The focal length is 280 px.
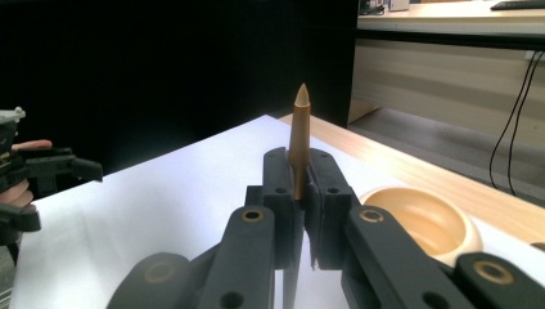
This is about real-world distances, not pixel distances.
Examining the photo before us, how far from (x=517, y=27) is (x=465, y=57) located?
0.734 ft

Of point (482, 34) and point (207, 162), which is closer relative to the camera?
point (207, 162)

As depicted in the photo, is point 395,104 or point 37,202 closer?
point 37,202

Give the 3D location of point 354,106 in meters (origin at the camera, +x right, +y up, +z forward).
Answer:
(0.584, 0.344, 1.970)

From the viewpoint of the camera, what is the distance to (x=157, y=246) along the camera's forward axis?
1.197ft

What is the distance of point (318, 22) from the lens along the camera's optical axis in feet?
3.828

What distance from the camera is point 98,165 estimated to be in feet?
1.162

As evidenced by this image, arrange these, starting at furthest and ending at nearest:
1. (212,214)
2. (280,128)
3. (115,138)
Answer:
1. (115,138)
2. (280,128)
3. (212,214)

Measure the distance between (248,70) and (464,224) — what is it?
36.06 inches

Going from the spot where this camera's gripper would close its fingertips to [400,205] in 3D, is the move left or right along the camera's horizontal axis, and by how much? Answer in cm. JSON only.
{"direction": "right", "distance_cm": 11.6}

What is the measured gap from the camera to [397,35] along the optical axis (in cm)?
107.0

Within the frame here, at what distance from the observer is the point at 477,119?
131.2 cm

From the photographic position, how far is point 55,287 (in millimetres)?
325

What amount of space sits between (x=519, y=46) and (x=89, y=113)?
1235mm

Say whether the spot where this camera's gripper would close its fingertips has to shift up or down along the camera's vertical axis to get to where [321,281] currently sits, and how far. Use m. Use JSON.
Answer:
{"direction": "down", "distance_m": 0.126}

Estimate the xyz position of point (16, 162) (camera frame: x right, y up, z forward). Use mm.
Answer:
(-291, -9, 315)

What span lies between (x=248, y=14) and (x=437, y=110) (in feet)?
3.591

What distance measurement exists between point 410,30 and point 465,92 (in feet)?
1.665

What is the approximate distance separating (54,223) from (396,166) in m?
0.562

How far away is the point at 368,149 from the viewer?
1.782ft

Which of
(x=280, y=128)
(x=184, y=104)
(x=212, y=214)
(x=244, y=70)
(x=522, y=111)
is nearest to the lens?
(x=212, y=214)

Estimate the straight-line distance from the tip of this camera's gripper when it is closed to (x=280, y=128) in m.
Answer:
0.514

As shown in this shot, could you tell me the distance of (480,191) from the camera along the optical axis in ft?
1.344

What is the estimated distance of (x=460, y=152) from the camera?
62.05 inches

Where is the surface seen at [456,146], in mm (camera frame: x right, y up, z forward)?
(1095, 52, 1636)

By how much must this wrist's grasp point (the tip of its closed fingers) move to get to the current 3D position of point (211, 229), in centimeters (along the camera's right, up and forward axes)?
(-9.1, -9.4, 26.7)

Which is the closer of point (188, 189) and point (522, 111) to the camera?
point (188, 189)
